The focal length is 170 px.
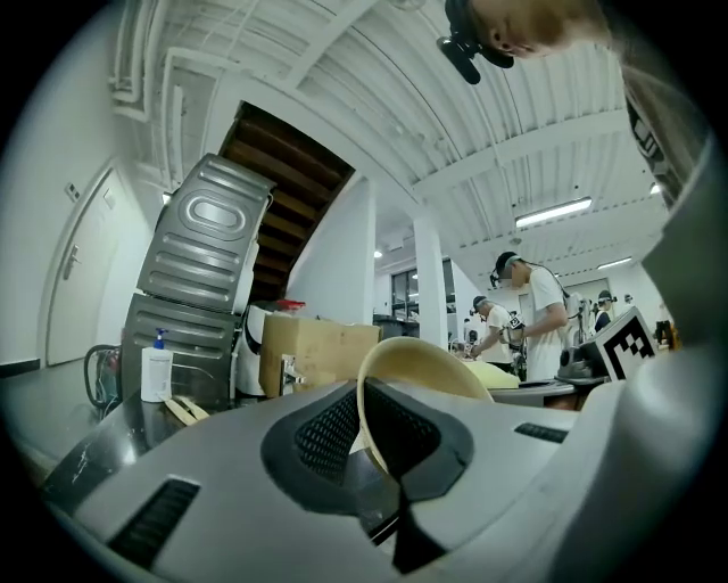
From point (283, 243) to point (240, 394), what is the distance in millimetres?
1648

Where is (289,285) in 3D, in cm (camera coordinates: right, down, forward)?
(-106.2, -9.1, 233.8)

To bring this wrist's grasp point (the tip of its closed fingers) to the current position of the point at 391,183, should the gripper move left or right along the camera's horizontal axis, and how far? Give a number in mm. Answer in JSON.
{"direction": "right", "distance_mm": 277}

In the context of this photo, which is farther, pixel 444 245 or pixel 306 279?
pixel 444 245

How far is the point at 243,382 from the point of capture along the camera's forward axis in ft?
3.817

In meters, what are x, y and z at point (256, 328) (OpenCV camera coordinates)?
(-0.927, 0.319, 1.328)

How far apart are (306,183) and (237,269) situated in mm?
1259

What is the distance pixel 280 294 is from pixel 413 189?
220.5 centimetres

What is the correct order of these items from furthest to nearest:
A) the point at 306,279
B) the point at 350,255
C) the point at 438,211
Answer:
the point at 438,211 > the point at 306,279 > the point at 350,255

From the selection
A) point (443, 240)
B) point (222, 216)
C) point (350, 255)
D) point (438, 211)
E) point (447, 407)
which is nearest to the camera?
point (447, 407)

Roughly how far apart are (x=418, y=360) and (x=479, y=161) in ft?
6.791

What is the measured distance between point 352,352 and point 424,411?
32.36 inches

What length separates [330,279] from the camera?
62.93 inches

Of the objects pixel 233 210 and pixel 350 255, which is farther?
pixel 350 255

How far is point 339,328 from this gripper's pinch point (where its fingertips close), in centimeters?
70.9

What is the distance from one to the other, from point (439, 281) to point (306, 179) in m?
1.745

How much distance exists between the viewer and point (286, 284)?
2.315m

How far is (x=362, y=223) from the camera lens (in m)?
1.456

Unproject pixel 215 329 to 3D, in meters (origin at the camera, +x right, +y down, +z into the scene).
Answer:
(-0.653, 0.168, 0.610)

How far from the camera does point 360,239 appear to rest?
1.424 metres

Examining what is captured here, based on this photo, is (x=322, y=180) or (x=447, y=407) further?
(x=322, y=180)

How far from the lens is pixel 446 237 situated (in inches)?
109.52

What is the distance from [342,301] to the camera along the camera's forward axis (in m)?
1.398

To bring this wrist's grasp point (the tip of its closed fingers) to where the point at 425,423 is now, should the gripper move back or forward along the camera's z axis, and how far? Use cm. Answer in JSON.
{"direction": "back", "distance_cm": 5.0}

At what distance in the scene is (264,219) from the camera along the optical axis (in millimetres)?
1581

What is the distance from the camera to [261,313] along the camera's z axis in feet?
4.420

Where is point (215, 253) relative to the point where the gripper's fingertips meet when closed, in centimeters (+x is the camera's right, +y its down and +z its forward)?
(-69.8, -23.2, 53.5)
